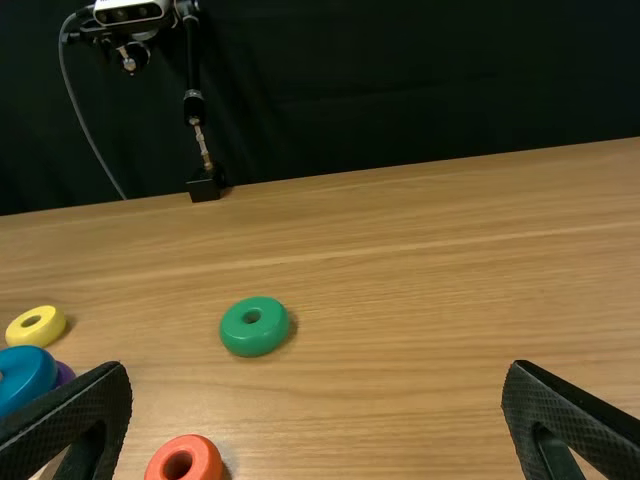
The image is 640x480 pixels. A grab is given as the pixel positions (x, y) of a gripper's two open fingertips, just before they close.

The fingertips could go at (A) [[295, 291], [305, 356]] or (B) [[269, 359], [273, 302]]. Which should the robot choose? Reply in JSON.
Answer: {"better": "B", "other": "slips"}

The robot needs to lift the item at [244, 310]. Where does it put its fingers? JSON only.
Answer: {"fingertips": [[210, 347], [300, 316]]}

